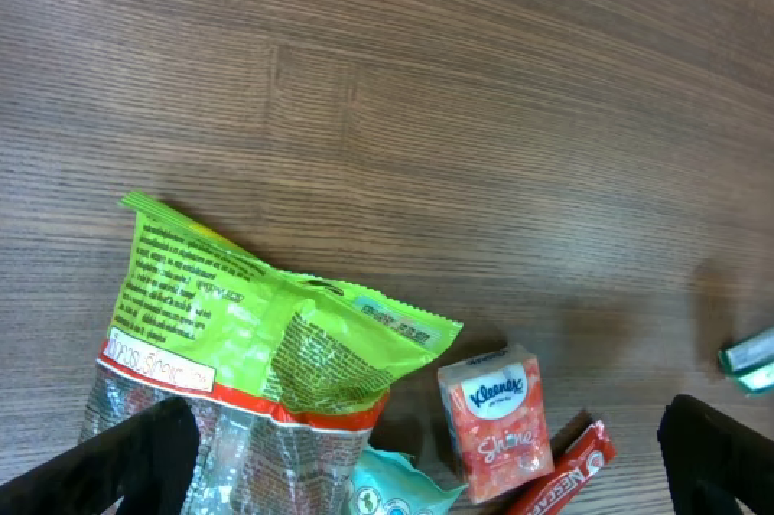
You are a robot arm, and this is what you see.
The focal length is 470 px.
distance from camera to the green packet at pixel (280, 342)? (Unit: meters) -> 0.18 m
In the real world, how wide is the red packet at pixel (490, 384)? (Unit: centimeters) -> 5 cm
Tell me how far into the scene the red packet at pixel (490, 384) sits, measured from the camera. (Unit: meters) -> 0.24 m
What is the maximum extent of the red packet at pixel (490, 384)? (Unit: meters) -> 0.07 m
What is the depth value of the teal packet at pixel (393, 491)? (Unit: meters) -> 0.23 m
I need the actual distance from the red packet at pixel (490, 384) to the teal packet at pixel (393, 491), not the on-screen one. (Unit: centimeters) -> 7 cm
